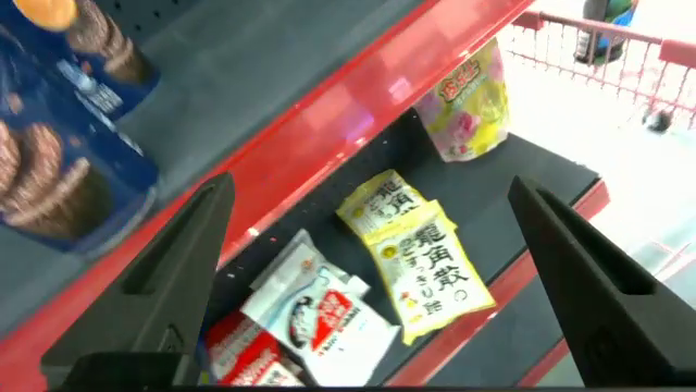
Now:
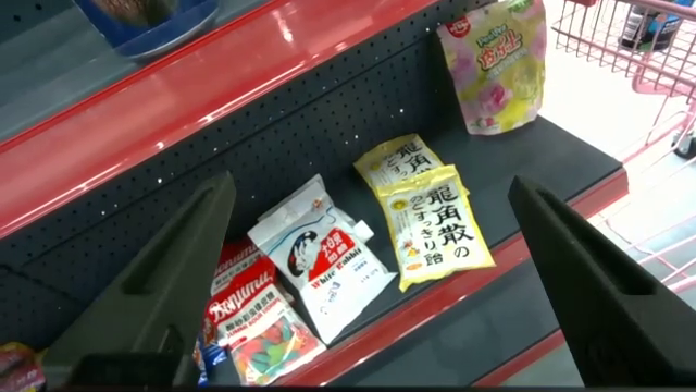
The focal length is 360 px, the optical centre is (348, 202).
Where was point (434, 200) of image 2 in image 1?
[423, 242]
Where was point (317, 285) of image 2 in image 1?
[321, 354]
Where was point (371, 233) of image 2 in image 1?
[366, 286]
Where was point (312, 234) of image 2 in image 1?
[308, 300]
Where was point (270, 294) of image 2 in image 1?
[276, 373]
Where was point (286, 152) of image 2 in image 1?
hidden
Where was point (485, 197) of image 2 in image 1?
[473, 231]
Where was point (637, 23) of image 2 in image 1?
[587, 40]
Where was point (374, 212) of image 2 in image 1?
[365, 262]
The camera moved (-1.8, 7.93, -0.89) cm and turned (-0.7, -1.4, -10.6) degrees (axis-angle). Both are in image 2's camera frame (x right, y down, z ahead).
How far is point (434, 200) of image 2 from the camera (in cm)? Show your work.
Same point in image 1: (423, 242)
Lens distortion: small
Corrected for the turn = (423, 242) rotated by (0.7, 1.4, 10.6) degrees = (424, 252)
Parallax in y = 252 - 200 = 52 px
Pixels from centre = 252 - 202 = 50 px
Depth = (focal length × move down - pixels from centre × move ahead) / parallax = (360 × 7.93 - 50 × (-0.89)) / 52 = (2854.8 - (-44.5)) / 52 = 2899.3 / 52 = 55.8 cm
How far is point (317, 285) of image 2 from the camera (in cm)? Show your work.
Same point in image 1: (321, 354)
Lens distortion: small
Corrected for the turn = (321, 354) rotated by (0.7, 1.4, 10.6) degrees = (303, 342)
Parallax in y = 342 - 285 = 57 px
Pixels from centre = 342 - 202 = 140 px
Depth = (focal length × move down - pixels from centre × move ahead) / parallax = (360 × 7.93 - 140 × (-0.89)) / 57 = (2854.8 - (-124.6)) / 57 = 2979.4 / 57 = 52.3 cm
